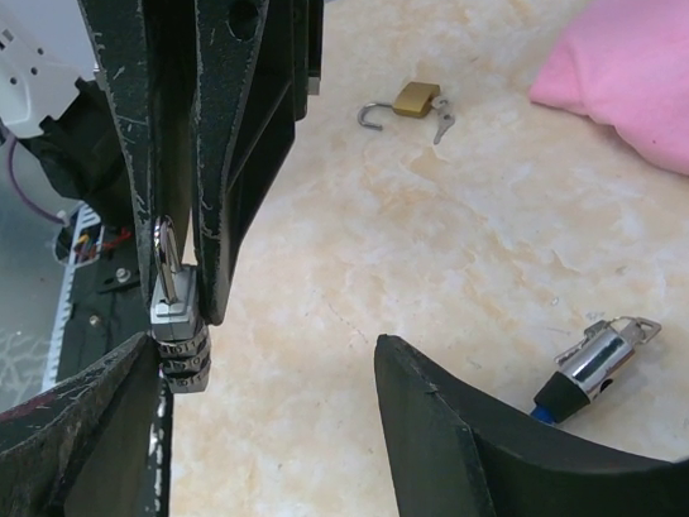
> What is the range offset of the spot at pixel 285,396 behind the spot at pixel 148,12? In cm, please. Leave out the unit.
26.9
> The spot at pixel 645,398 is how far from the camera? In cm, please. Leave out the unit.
33.3
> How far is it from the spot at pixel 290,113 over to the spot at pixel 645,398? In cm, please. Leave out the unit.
27.8
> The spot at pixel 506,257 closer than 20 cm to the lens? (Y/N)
N
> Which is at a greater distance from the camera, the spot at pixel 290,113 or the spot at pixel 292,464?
spot at pixel 292,464
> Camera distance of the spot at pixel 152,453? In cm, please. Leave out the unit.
40.2
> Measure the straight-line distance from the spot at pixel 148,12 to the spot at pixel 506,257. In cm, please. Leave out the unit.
33.2
